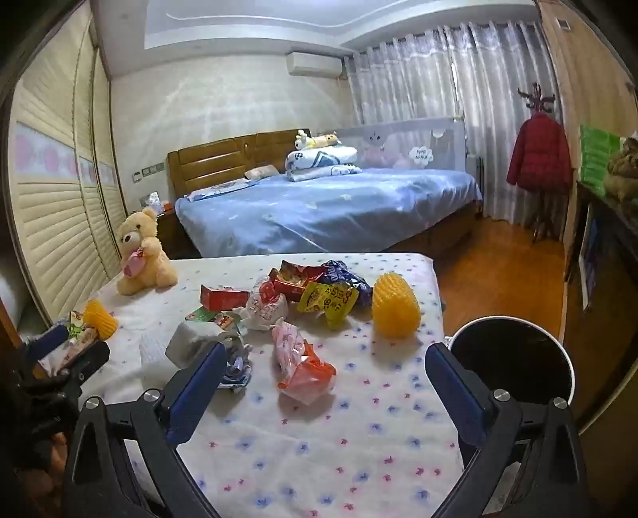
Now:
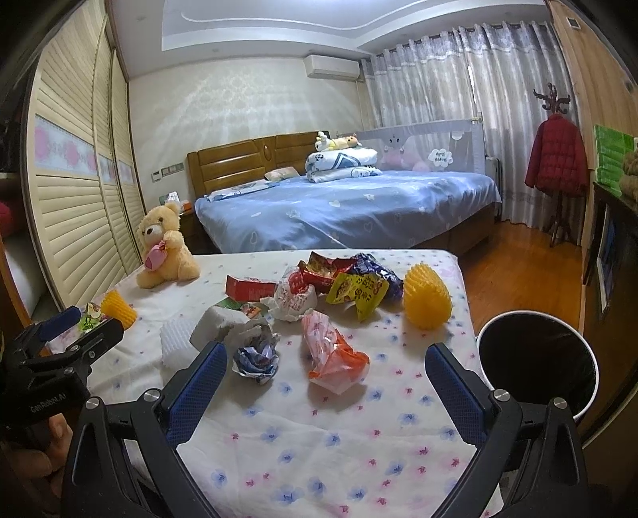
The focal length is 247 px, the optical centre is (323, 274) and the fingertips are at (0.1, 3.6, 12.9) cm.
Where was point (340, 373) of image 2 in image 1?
[307, 384]
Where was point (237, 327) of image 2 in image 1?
[209, 340]
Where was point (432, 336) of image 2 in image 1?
[402, 344]
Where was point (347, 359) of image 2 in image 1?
[313, 371]
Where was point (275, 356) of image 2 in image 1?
[247, 367]
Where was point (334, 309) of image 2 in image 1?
[305, 317]
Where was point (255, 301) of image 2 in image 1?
[229, 310]
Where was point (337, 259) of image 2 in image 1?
[309, 267]
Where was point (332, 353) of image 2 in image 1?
[299, 365]
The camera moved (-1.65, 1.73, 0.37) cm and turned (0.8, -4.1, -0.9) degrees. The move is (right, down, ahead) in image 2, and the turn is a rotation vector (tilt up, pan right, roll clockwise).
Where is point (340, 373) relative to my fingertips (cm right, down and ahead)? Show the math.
Same point in image 1: (307, 384)
Lens distortion: too large to triangulate
Depth ≈ 20.7 cm
Right of the camera ≈ 1.5 cm
Down from the camera ≈ 8.8 cm
Offset = (right, down, depth) − fingertips = (1.5, 8.8, 20.7) − (0.1, 3.6, 12.9) = (1.4, 5.2, 7.8) cm
Would closing now pinch that exact spot? no
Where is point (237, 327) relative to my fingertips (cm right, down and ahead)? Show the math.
Same point in image 1: (209, 340)
Lens distortion: too large to triangulate
Depth ≈ 23.5 cm
Right of the camera ≈ -8.7 cm
Down from the camera ≈ 5.4 cm
Offset = (right, down, depth) − fingertips = (-8.7, 5.4, 23.5) − (0.1, 3.6, 12.9) = (-8.8, 1.8, 10.6) cm
Would closing now pinch that exact spot? no
